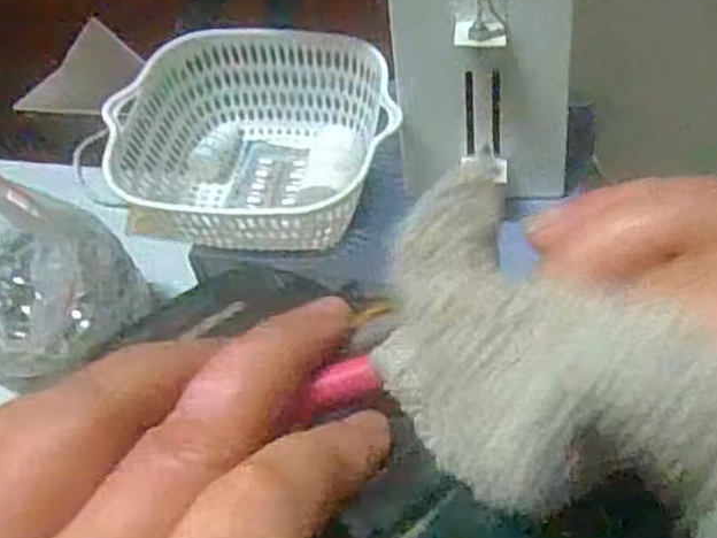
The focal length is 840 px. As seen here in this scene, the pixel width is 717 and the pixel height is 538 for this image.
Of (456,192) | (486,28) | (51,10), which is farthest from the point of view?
(51,10)

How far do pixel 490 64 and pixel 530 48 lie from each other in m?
0.028

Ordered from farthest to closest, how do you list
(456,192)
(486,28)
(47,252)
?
1. (47,252)
2. (486,28)
3. (456,192)

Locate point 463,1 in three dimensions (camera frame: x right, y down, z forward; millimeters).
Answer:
(64, -161, 498)

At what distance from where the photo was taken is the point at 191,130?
0.619 metres

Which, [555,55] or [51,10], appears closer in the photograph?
[555,55]

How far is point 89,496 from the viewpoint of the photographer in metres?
0.164

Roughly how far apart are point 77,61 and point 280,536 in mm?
781

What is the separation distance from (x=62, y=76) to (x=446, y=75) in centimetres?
45.9

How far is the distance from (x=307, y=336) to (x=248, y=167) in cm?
44.5

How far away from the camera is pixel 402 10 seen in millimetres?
509

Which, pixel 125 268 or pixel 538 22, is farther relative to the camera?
pixel 125 268

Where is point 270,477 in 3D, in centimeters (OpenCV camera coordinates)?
(-1.5, 3.7, 15.2)

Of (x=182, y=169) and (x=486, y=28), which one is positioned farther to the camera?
(x=182, y=169)

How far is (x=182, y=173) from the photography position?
610 millimetres

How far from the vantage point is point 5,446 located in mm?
173

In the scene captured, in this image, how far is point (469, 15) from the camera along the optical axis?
496mm

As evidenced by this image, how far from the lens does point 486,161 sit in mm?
540

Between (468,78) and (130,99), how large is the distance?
223 mm

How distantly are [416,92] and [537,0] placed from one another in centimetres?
9.7

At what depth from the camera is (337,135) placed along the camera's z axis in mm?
607

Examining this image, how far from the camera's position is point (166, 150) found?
606 millimetres

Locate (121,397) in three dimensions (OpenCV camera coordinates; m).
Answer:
(-0.045, 0.025, 0.171)
